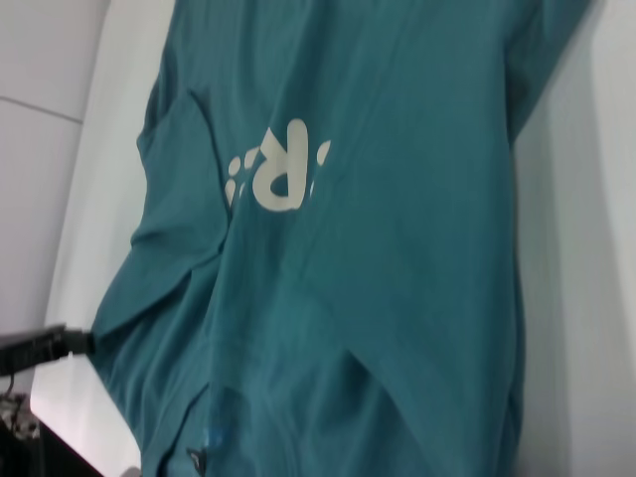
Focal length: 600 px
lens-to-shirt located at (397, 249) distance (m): 0.259
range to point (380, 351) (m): 0.256
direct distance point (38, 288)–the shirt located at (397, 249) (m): 0.757
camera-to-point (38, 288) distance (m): 0.872
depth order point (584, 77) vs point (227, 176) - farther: point (227, 176)
